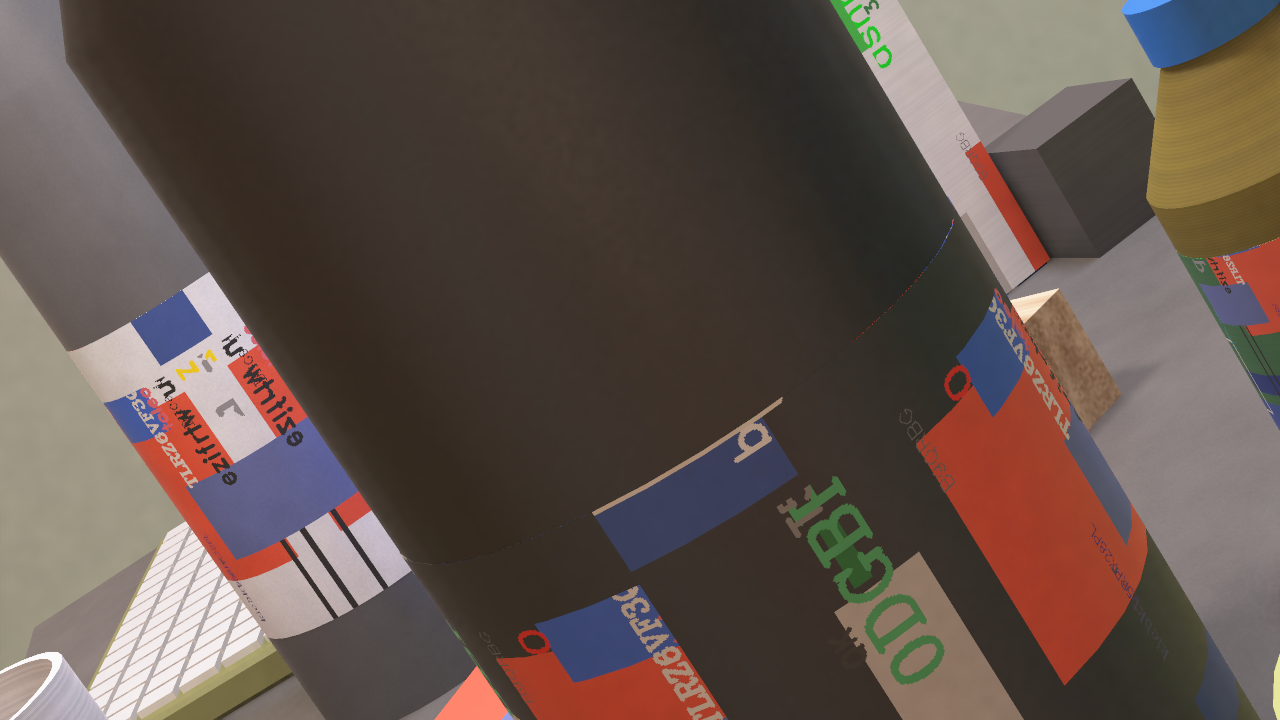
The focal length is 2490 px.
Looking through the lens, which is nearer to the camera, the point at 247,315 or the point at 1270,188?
the point at 247,315

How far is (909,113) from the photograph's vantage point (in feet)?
2.704

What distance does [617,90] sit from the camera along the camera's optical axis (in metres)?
0.288

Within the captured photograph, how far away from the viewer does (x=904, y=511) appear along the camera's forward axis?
0.992ft

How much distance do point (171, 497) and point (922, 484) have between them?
54.1cm

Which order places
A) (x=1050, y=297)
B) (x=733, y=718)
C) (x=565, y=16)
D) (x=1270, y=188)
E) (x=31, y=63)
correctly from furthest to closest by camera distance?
(x=31, y=63), (x=1050, y=297), (x=1270, y=188), (x=733, y=718), (x=565, y=16)

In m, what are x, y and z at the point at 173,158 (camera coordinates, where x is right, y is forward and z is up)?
(-0.057, 0.302, 0.024)

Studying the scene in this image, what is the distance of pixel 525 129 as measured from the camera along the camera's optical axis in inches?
11.26

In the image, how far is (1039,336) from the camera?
68.2 centimetres

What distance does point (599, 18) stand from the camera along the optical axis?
287 mm

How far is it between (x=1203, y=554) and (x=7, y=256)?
0.397 m

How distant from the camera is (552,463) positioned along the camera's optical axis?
0.298 metres

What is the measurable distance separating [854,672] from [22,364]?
3.294 m

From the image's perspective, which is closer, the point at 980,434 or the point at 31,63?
the point at 980,434

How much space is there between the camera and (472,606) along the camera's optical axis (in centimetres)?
31.8

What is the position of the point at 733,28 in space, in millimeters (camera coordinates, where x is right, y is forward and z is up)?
(11, 297, 39)

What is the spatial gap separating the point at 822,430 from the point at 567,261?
0.037 m
